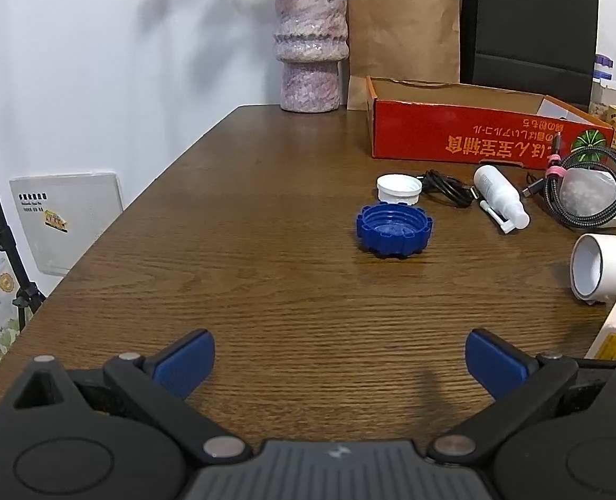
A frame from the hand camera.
range to the spot at pixel (88, 53)	74.1 cm
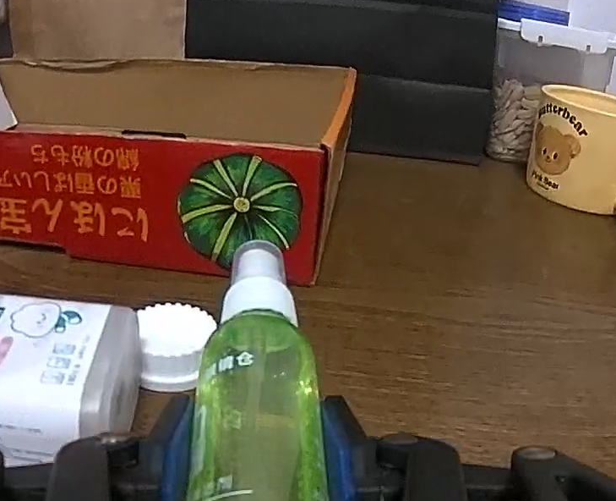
range to the spot at pixel (378, 5)	47.8 cm
